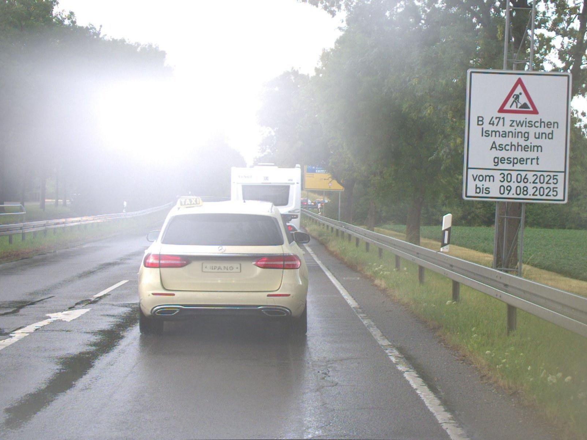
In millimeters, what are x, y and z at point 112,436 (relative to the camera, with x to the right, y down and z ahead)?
(-1159, 1377, 8025)

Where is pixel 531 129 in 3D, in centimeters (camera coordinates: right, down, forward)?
(455, -172, 2405)

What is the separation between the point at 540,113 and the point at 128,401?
1612 centimetres

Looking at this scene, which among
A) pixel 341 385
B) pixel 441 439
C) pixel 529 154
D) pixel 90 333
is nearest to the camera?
pixel 441 439

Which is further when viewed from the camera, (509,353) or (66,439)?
(509,353)

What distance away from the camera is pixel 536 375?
9892 millimetres

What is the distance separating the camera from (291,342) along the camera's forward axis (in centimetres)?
1289

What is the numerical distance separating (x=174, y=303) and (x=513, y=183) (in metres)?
12.7

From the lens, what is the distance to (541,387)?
9.52 m

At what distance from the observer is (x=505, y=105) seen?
78.9ft

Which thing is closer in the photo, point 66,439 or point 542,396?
point 66,439

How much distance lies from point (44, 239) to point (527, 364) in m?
28.6

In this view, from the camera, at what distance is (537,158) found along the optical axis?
78.9ft

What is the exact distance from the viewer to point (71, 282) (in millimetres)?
22626

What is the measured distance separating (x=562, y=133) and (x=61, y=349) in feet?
46.0

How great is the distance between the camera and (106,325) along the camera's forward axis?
14854 mm

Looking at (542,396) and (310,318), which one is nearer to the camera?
(542,396)

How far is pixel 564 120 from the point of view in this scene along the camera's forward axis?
24032 millimetres

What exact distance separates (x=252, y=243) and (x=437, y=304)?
4.81m

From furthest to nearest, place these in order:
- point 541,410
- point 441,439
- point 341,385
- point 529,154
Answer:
point 529,154 → point 341,385 → point 541,410 → point 441,439

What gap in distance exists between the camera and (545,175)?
24.0 m

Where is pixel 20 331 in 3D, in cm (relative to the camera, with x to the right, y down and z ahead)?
(-314, 128, 1448)

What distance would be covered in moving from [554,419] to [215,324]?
16.7 feet
